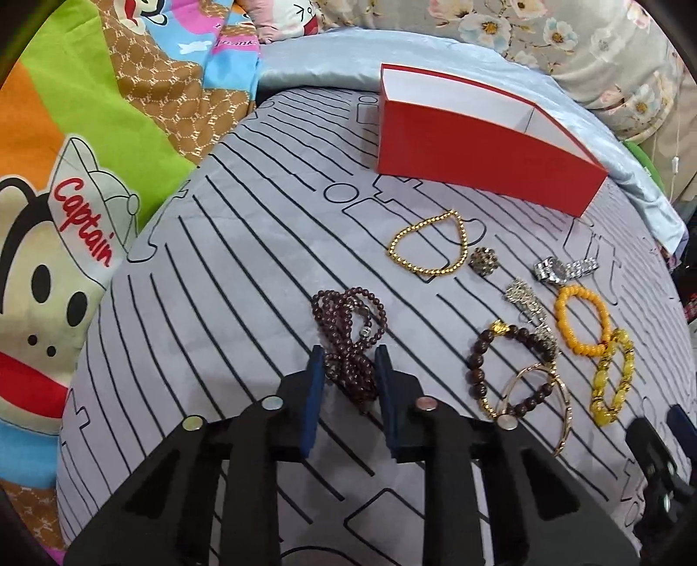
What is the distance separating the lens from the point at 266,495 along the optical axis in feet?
0.144

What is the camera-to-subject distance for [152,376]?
0.364 feet

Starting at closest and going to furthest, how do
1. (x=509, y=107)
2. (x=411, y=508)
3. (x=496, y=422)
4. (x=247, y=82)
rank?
1. (x=496, y=422)
2. (x=411, y=508)
3. (x=509, y=107)
4. (x=247, y=82)

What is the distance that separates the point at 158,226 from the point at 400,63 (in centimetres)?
46.8

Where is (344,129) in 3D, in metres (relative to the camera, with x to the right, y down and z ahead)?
(-0.004, -0.160, 0.249)

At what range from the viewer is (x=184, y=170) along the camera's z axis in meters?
0.248

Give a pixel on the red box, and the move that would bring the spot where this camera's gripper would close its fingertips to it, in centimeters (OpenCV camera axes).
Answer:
[479,147], offset (10.1, -13.9, 3.9)

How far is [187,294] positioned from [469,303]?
167 millimetres

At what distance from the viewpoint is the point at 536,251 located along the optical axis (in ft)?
0.555

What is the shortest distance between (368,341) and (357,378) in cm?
2.0

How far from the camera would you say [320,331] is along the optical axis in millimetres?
133

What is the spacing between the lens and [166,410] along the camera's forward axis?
0.103 metres

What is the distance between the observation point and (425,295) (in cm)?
14.7

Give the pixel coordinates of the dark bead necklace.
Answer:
(348, 335)

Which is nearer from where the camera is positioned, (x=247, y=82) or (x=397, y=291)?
(x=397, y=291)

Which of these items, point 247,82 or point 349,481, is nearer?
point 349,481

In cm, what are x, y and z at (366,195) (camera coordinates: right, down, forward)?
(1.3, -6.4, 18.9)

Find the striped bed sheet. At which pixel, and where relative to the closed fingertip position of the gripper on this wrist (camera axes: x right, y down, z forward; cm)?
(217, 270), offset (-7.9, -4.2, 1.8)

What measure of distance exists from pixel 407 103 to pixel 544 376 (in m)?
0.196

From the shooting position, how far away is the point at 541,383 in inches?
4.65
